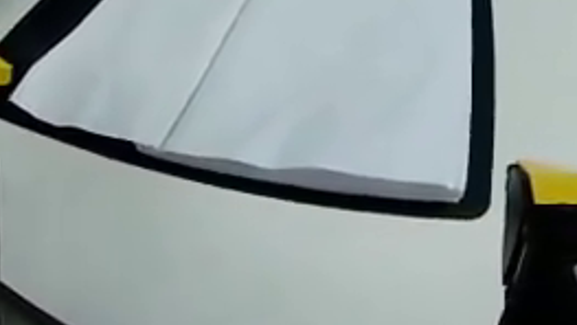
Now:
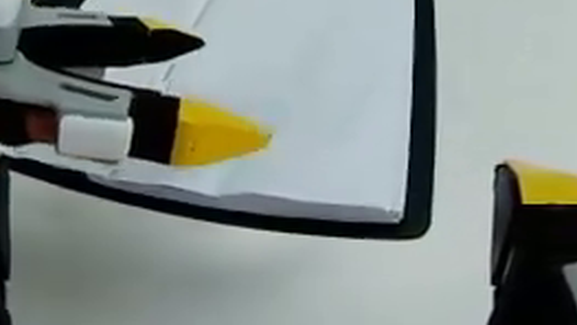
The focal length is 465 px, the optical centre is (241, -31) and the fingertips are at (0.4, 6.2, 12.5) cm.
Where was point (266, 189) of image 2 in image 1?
[324, 164]
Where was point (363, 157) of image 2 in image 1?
[424, 136]
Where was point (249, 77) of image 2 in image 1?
[303, 53]
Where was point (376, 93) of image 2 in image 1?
[435, 73]
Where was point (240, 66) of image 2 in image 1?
[294, 41]
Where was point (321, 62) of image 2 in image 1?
[379, 40]
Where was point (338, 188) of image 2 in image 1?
[399, 166]
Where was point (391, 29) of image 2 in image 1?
[448, 11]
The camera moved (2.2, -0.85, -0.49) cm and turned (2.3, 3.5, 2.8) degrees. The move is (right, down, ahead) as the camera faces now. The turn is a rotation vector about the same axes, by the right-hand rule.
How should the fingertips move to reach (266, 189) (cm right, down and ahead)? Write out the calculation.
In image 1: (324, 164)
Lens distortion: too large to triangulate
Depth ≈ 24.0 cm
Right of the camera ≈ 1.4 cm
Down from the camera ≈ 12.3 cm
Offset = (right, down, depth) - fingertips = (1.4, 12.3, 24.0) - (0.4, 6.2, 12.5) = (1.0, 6.1, 11.5) cm
Between the fingers? no
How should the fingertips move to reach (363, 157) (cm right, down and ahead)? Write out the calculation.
In image 1: (424, 136)
Lens distortion: too large to triangulate
Depth ≈ 24.0 cm
Right of the camera ≈ 6.8 cm
Down from the camera ≈ 10.5 cm
Offset = (right, down, depth) - fingertips = (6.8, 10.5, 24.0) - (0.4, 6.2, 12.5) = (6.4, 4.3, 11.5) cm
Between the fingers? no
